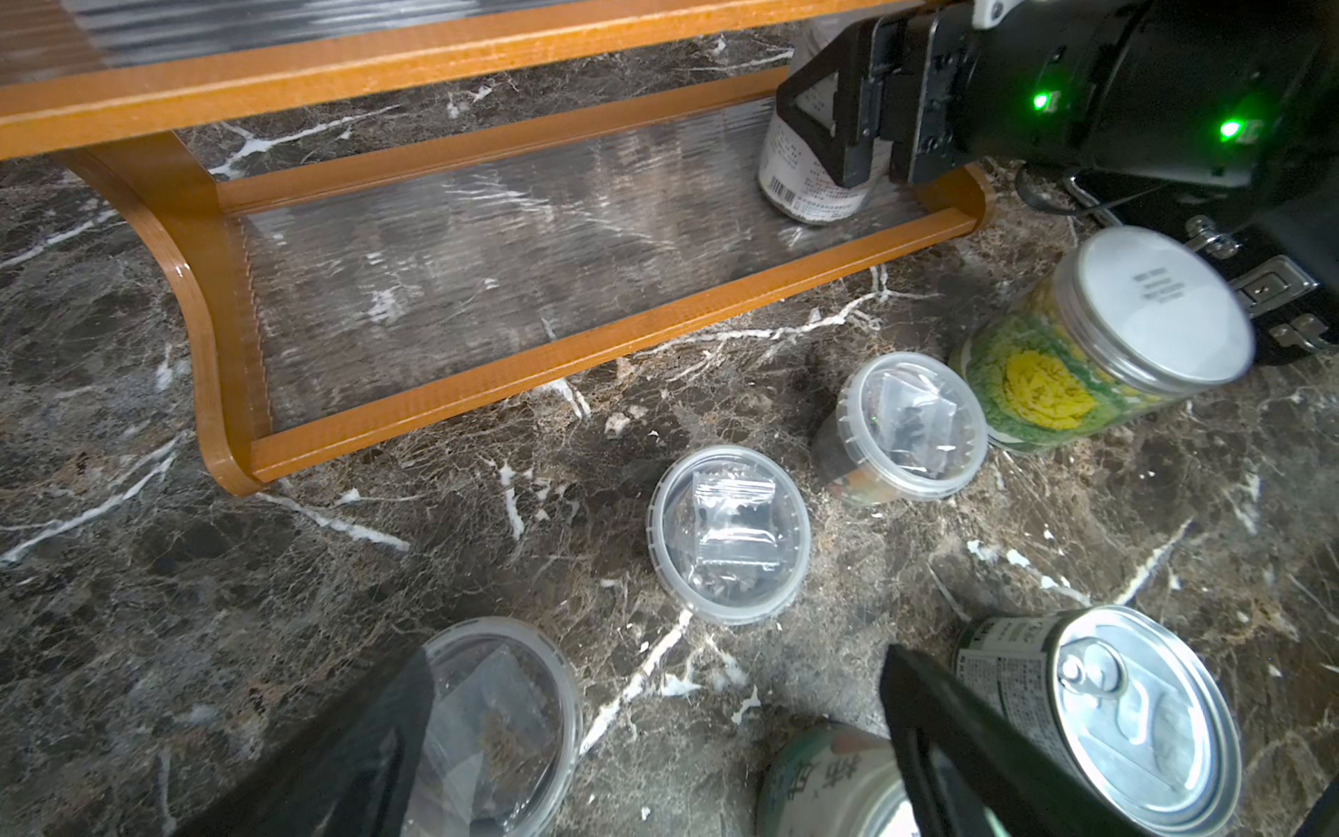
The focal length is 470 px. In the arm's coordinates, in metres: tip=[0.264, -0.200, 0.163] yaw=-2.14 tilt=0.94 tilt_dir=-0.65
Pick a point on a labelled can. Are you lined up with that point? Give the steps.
Labelled can: at (1090, 678)
Where the gripper would land, going straight down: (623, 662)
Gap right in the image ≈ 0.188 m
Gap up in the image ≈ -0.006 m
Image right, in the arm's axes = (cos(yaw), sin(yaw)) = (cos(-2.14), sin(-2.14)) = (-0.539, -0.842)
Image up, in the arm's axes = (-sin(yaw), cos(yaw)) = (0.842, -0.539)
Move = gap right × image right + gap up × image up = 0.188 × (-0.539, -0.842) + (-0.006) × (0.842, -0.539) = (-0.106, -0.155) m
Target = tip + move = (0.264, -0.200) + (-0.106, -0.155) = (0.158, -0.355) m
Length of the move = √((-0.106)² + (-0.155)²) = 0.188 m
Lined up (within 0.02 m)? 0.188 ≥ 0.02, so no
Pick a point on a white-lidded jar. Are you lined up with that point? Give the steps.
White-lidded jar: at (899, 443)
Where the gripper would land, going straight down: (623, 662)
Gap right in the image ≈ 0.126 m
Gap up in the image ≈ 0.088 m
Image right, in the arm's axes = (cos(yaw), sin(yaw)) = (cos(-2.14), sin(-2.14)) = (-0.539, -0.842)
Image up, in the arm's axes = (-sin(yaw), cos(yaw)) = (0.842, -0.539)
Move = gap right × image right + gap up × image up = 0.126 × (-0.539, -0.842) + 0.088 × (0.842, -0.539) = (0.006, -0.154) m
Target = tip + move = (0.264, -0.200) + (0.006, -0.154) = (0.270, -0.354) m
Length of the move = √(0.006² + (-0.154)²) = 0.154 m
Lined up (within 0.02 m)? 0.154 ≥ 0.02, so no
